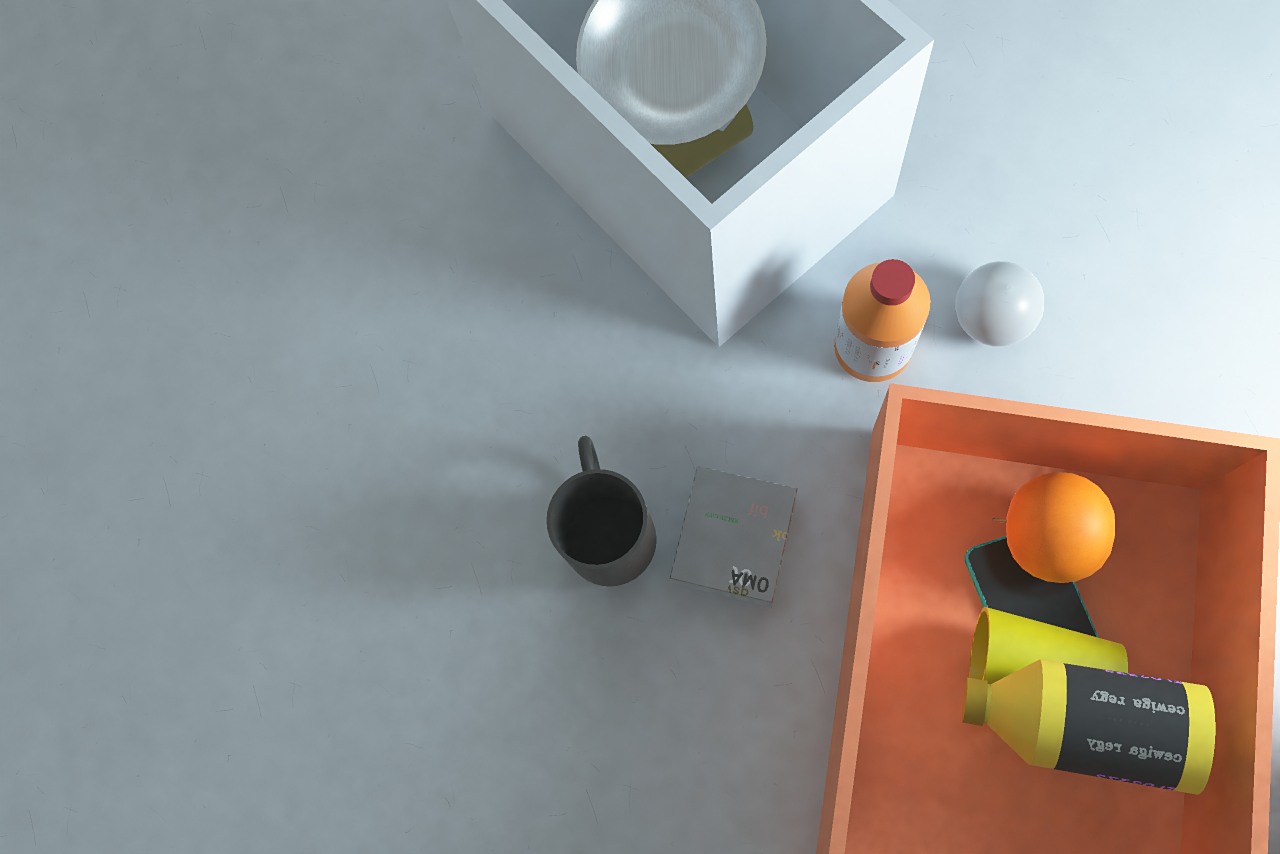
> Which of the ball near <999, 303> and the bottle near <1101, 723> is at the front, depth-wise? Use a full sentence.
Of the bottle near <1101, 723> and the ball near <999, 303>, the one nearer the lens is the bottle.
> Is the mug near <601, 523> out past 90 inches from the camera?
No.
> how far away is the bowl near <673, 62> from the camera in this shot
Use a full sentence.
From where the picture was taken, the bowl near <673, 62> is about 33.7 inches away.
